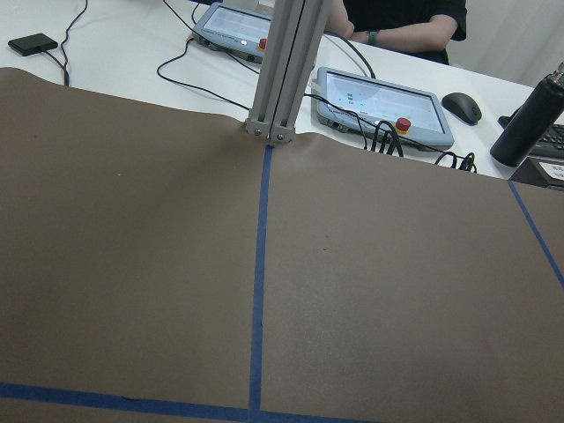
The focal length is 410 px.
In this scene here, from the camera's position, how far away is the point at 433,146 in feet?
2.799

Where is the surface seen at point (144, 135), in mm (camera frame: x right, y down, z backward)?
(-178, -101, -530)

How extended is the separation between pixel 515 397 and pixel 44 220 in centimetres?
49.3

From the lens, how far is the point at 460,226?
1.818 ft

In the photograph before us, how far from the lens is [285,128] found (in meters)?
0.569

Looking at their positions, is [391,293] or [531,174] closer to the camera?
[391,293]

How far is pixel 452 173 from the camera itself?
641mm

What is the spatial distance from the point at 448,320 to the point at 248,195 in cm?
26.5

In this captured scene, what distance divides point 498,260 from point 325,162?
260 mm

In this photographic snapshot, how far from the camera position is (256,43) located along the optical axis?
966 millimetres

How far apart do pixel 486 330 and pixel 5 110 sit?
2.029ft

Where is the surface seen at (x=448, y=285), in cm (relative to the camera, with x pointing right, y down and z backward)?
(19.4, 8.4, -47.5)

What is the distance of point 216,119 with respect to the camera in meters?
0.587

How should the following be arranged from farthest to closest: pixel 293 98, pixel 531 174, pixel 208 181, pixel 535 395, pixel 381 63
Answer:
pixel 381 63
pixel 531 174
pixel 293 98
pixel 208 181
pixel 535 395

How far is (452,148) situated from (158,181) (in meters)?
0.688

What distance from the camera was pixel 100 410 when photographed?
30.4cm

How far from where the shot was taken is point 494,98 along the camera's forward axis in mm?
1162

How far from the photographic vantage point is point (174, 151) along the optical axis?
0.522 m

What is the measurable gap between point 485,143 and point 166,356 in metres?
0.893

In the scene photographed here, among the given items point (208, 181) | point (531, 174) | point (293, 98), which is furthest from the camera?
point (531, 174)

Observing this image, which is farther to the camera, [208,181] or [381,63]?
[381,63]

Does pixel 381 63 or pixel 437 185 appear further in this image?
pixel 381 63

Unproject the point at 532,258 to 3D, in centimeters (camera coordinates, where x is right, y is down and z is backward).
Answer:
(33.4, 6.1, -54.4)
